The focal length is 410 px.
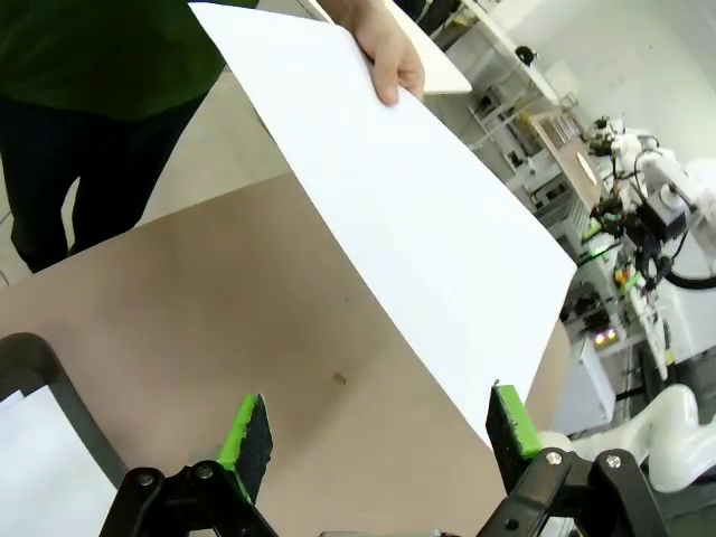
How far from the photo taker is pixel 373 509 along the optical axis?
375mm

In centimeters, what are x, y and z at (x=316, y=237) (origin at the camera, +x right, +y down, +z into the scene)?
(-4.9, -4.4, 49.2)

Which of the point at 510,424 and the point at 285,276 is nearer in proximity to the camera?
the point at 510,424

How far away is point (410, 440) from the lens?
44.5 centimetres

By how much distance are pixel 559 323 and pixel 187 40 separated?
2.945 feet

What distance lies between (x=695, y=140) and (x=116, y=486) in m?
5.36

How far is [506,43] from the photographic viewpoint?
2722 mm

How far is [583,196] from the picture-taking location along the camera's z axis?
5.785 ft

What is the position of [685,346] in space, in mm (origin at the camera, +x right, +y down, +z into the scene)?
(1847, 408, 1707)

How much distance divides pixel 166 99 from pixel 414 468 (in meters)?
0.55

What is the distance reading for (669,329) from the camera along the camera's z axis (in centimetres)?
178.4

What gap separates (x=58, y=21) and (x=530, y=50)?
10.624ft

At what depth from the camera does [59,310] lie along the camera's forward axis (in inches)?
10.83

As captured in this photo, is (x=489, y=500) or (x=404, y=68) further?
(x=489, y=500)

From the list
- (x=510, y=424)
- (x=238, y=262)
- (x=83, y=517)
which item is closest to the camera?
(x=510, y=424)

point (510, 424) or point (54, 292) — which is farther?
point (54, 292)

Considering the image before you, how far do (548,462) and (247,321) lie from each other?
33.9 centimetres

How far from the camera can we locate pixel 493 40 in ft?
10.33

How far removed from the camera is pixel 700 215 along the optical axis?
1.425 feet

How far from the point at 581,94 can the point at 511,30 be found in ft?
4.33

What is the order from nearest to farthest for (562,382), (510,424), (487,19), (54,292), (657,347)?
1. (510,424)
2. (54,292)
3. (562,382)
4. (657,347)
5. (487,19)

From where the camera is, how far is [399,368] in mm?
485

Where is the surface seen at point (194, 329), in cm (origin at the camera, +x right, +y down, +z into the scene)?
(-14.8, 5.1, 34.9)
